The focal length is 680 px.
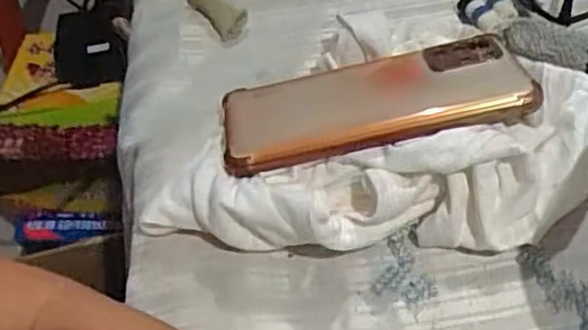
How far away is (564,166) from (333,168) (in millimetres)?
117

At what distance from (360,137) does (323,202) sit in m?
0.04

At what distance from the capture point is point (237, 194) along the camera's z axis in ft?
1.09

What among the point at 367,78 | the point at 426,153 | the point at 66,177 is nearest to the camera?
the point at 426,153

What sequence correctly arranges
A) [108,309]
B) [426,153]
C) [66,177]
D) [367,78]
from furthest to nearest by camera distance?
[66,177]
[367,78]
[426,153]
[108,309]

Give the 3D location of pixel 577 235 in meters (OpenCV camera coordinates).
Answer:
(0.142, 0.035, 0.333)

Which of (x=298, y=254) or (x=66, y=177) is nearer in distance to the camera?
(x=298, y=254)

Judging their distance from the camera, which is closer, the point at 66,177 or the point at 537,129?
the point at 537,129

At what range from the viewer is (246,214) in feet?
1.07

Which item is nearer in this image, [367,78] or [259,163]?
[259,163]

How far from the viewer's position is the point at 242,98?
393 mm

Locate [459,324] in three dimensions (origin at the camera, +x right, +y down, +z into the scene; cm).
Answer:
(7.9, 7.6, 31.8)

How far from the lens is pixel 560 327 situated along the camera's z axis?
0.31 m

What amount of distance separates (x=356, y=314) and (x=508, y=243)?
0.272 ft

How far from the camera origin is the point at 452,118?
0.34 meters

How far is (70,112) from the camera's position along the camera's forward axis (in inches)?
33.97

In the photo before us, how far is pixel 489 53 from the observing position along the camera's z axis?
0.37m

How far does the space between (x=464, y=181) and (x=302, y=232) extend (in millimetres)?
83

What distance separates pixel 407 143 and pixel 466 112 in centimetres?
3.4

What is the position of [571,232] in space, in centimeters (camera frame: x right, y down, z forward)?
(13.9, 3.4, 33.4)

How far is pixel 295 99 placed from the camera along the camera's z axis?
0.39 meters

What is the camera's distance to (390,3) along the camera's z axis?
1.527ft

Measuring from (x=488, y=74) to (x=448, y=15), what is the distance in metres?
0.10
